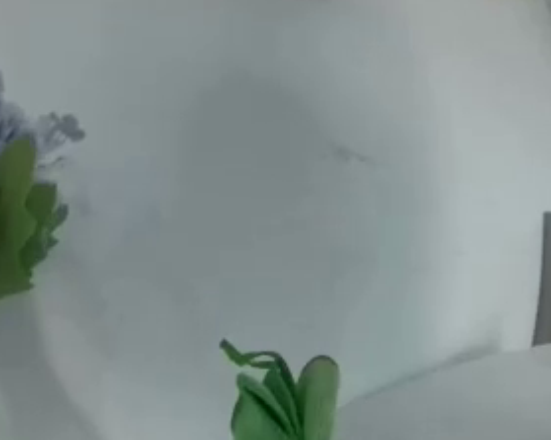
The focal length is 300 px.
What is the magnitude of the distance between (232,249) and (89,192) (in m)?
0.12

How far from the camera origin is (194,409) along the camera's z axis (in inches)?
8.96

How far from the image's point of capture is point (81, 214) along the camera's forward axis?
0.21m

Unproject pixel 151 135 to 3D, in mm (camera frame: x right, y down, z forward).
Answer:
(-98, -70, 239)

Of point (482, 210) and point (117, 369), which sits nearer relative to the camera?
point (117, 369)

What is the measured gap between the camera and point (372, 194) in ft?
1.19

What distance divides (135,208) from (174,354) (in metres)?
0.12

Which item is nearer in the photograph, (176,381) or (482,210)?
(176,381)

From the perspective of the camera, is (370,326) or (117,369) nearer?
(117,369)

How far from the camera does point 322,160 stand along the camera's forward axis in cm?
32.5

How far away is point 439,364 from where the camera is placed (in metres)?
0.43

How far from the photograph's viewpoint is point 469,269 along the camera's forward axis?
49.6cm

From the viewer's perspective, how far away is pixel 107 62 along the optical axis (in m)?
0.23

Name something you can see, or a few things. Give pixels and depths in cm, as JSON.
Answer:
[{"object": "green vegetable", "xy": [281, 409], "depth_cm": 9.5}]

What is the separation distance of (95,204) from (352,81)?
30.6cm

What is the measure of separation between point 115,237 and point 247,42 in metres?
0.22

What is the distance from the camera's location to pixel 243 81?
0.28 m

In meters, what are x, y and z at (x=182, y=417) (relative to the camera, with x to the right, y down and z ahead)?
(-0.088, 0.170, 0.221)
